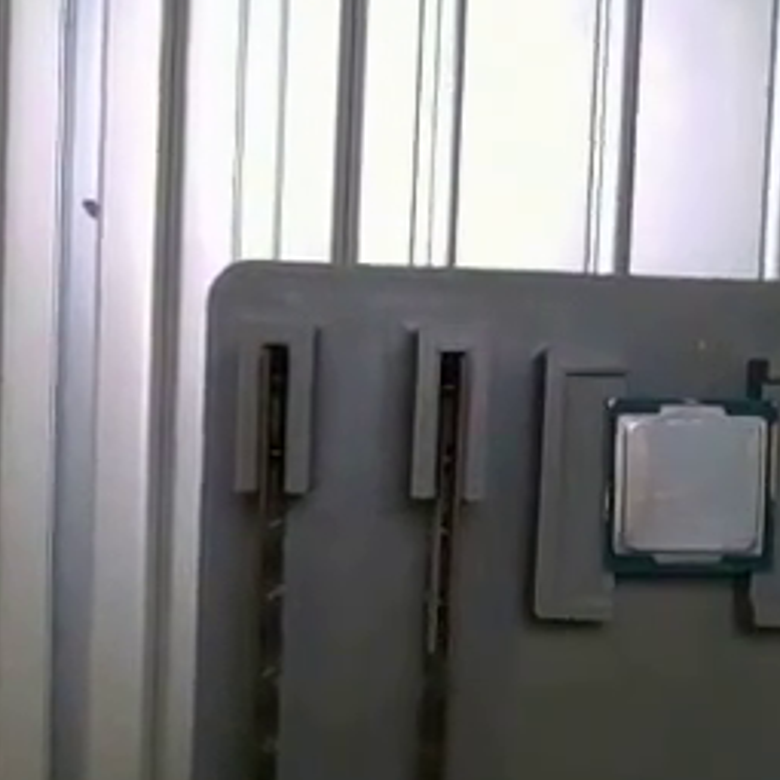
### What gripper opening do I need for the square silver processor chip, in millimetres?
33 mm

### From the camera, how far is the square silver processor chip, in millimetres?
255 mm

